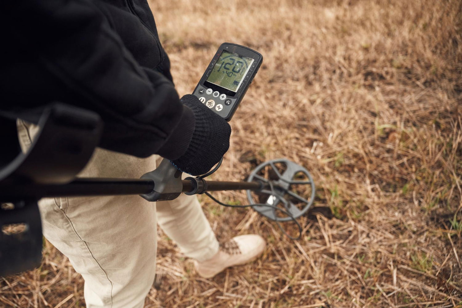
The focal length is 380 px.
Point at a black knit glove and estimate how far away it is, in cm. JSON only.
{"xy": [204, 139], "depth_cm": 62.9}
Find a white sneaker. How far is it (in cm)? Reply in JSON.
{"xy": [232, 254], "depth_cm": 107.2}
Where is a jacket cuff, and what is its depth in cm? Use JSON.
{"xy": [180, 136], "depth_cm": 57.9}
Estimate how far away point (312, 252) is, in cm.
109.6
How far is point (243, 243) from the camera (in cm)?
110.2
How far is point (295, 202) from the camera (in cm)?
119.5
